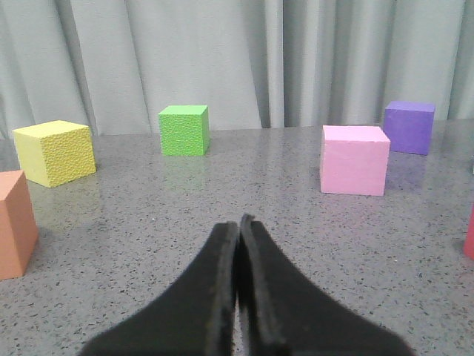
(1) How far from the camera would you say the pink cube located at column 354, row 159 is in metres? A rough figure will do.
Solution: 0.37
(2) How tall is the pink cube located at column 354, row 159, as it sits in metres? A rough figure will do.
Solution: 0.06
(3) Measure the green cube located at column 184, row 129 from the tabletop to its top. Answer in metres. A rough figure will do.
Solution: 0.06
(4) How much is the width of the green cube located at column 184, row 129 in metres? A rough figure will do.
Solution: 0.07
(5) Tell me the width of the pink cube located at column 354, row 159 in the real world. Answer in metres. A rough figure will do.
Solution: 0.06
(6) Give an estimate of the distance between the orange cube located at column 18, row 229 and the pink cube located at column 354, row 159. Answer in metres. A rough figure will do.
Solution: 0.30
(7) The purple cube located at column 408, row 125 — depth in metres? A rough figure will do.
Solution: 0.49
